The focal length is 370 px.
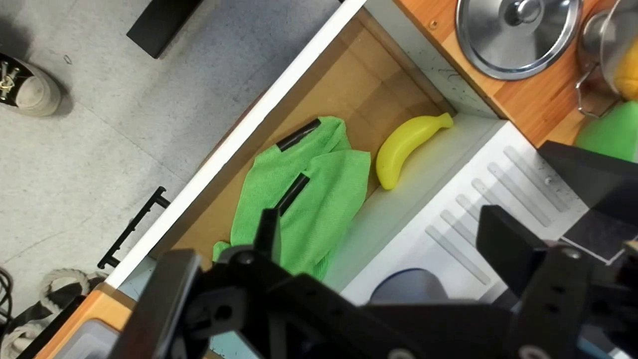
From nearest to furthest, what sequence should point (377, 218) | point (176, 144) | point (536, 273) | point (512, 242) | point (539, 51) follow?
1. point (536, 273)
2. point (512, 242)
3. point (539, 51)
4. point (377, 218)
5. point (176, 144)

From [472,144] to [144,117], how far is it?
2.457ft

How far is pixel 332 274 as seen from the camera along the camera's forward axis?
35.3cm

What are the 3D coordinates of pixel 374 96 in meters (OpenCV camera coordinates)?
(0.058, -0.085, 0.374)

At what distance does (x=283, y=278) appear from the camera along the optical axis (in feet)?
0.322

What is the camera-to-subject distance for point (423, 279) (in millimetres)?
312

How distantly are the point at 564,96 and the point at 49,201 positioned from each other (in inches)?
39.98

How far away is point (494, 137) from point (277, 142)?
19.5cm

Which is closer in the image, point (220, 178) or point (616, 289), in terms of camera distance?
point (616, 289)

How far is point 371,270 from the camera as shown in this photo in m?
0.320

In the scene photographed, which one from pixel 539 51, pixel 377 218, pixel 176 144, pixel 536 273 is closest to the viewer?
pixel 536 273

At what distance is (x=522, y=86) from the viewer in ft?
0.955

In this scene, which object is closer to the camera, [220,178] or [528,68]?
[528,68]

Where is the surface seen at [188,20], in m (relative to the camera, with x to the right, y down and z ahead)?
(-0.279, -0.344, 0.790)

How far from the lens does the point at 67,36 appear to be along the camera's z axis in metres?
0.780

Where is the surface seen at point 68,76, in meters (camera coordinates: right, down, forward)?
(-0.546, -0.226, 0.801)

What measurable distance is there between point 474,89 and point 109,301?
13.81 inches

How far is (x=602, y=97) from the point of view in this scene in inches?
11.40

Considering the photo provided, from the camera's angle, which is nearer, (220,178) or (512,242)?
(512,242)

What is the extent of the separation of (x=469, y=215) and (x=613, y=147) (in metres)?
0.113

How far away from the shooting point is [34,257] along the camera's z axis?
35.17 inches

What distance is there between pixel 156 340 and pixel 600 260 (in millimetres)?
331

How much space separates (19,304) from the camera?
3.018 ft
